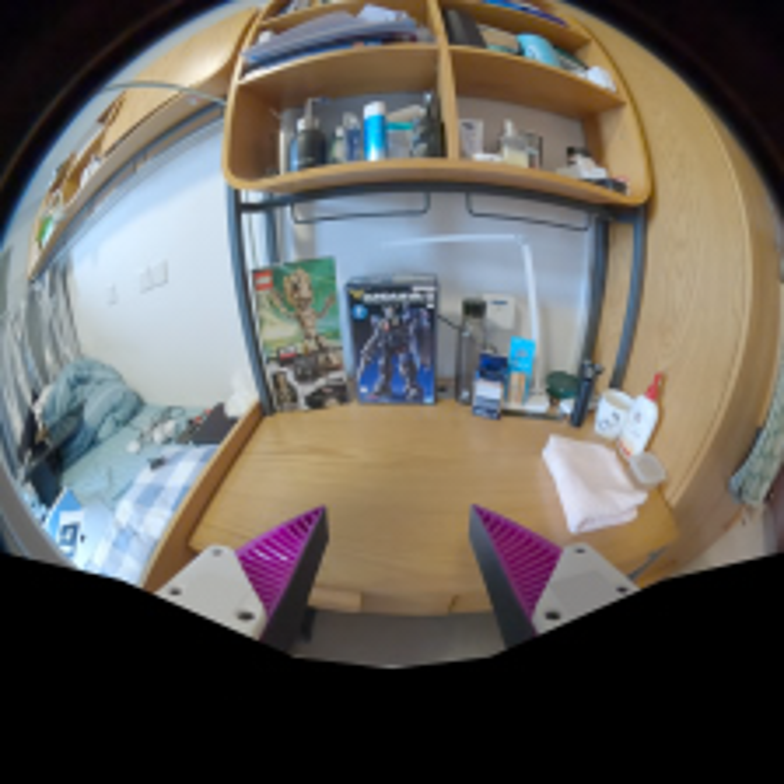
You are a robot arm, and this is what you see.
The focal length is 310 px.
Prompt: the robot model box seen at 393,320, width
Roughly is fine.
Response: 19 centimeters

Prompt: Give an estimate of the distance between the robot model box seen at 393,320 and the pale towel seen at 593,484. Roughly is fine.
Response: 51 centimeters

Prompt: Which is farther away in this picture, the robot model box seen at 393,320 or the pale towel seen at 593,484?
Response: the robot model box

